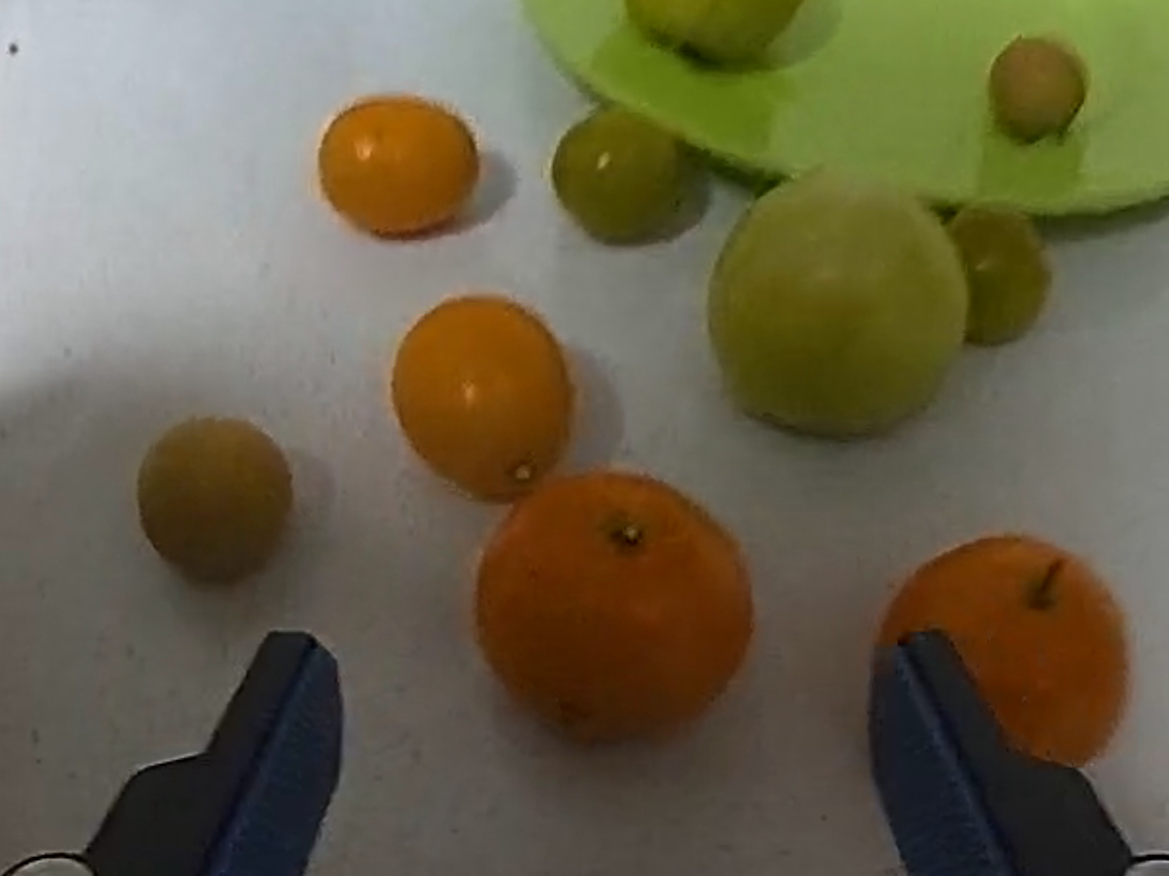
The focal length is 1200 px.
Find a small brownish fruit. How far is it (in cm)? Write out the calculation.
Position in the image: (216, 499)
Edges: (216, 415), (216, 586)
Apparent size = 586 - 415 = 171 px
True size: about 3.0 cm
Depth = focal length * true size / apparent size = 1200 * 3.0 / 171 = 21.1 cm
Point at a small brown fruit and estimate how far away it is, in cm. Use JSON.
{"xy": [1036, 88], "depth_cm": 28.3}
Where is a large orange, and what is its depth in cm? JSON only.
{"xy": [613, 601], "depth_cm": 16.6}
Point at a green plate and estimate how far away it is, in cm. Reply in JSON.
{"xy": [1133, 10], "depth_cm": 33.9}
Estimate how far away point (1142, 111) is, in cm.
29.5
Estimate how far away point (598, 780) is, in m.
0.179
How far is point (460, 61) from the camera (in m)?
0.329
